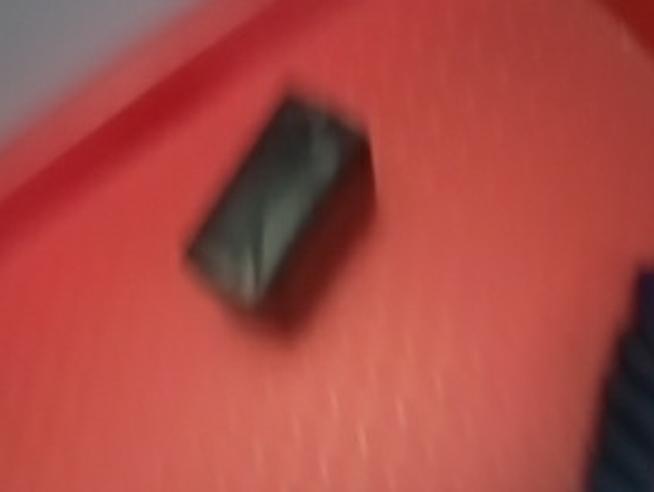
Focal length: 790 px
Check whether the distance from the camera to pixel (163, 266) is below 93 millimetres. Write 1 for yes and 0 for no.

0

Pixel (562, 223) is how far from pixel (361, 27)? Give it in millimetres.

Close to 78 millimetres.

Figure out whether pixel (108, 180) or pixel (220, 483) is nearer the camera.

Pixel (220, 483) is closer to the camera.

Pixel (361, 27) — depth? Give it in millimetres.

Close to 227 millimetres.

